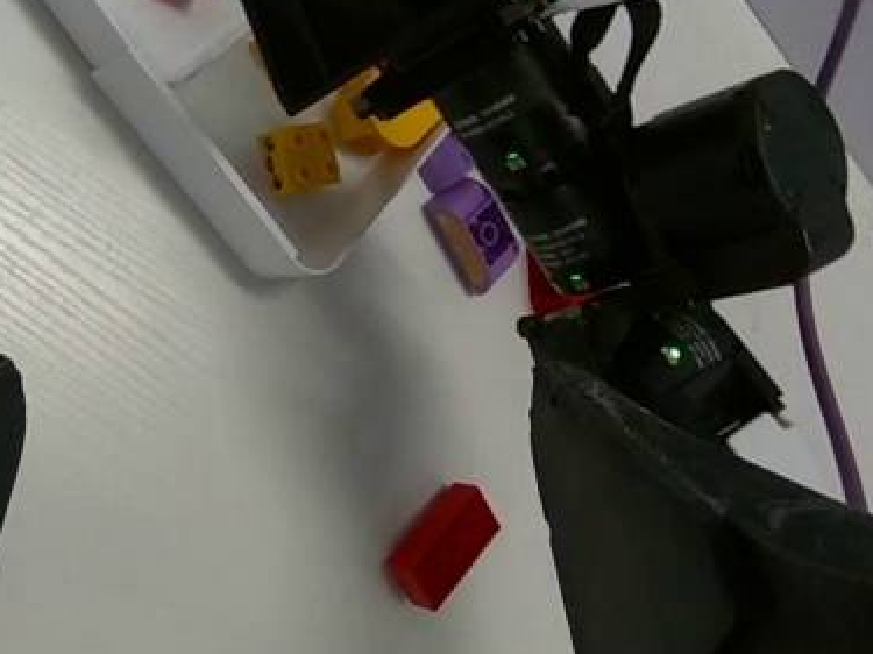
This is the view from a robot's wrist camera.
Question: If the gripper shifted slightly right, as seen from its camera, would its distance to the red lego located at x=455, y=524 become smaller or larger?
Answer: smaller

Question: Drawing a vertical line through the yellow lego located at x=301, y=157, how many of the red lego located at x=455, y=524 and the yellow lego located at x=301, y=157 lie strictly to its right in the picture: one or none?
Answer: one

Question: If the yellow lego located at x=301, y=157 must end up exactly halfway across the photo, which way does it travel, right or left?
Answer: right

